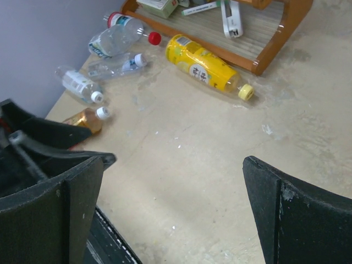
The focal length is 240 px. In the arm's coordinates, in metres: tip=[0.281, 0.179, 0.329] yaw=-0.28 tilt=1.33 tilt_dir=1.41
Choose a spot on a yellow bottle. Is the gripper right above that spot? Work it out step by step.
Yellow bottle: pixel (203, 68)
Where the gripper would land: (257, 208)
Error right in the picture ≈ -0.057 m
Error up in the picture ≈ 0.271 m
Picture right, in the arm's axes = (cos(yaw), sin(yaw)) = (cos(-0.28), sin(-0.28)) = (0.961, -0.276)
Picture up, in the arm's axes = (-sin(yaw), cos(yaw)) = (0.276, 0.961)
Move = error right × picture right + error up × picture up = -0.057 × (0.961, -0.276) + 0.271 × (0.276, 0.961) = (0.020, 0.276) m
Goal = tip + move = (0.281, 0.179) + (0.020, 0.276) = (0.301, 0.455) m
Distance to move = √(0.020² + 0.276²) = 0.277 m
Lined up (within 0.02 m)? 0.277 ≥ 0.02, so no
